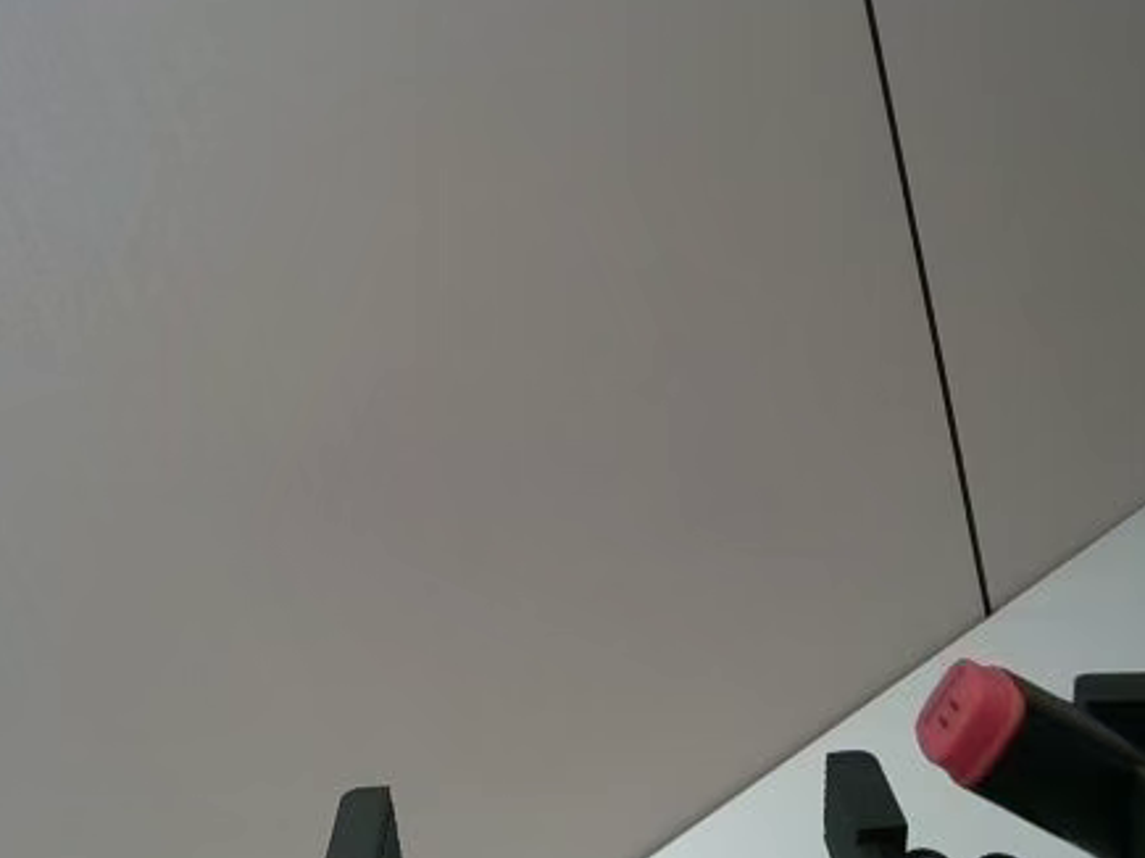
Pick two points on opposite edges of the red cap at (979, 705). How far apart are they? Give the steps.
Real size ~ 1.6 cm
Edge pixels: (938, 765), (1004, 670)
Size in the image = sqrt((1004 - 938)**2 + (765 - 670)**2) = 116 px
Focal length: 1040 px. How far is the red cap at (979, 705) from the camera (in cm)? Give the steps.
Depth = focal length * real size / size in the image = 1040 * 1.6 / 116 = 14.3 cm
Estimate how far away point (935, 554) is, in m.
0.49
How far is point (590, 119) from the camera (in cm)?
37.3
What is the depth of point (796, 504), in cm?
44.3
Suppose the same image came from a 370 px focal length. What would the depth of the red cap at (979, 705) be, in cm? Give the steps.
Depth = focal length * real size / size in the image = 370 * 1.6 / 116 = 5.1 cm
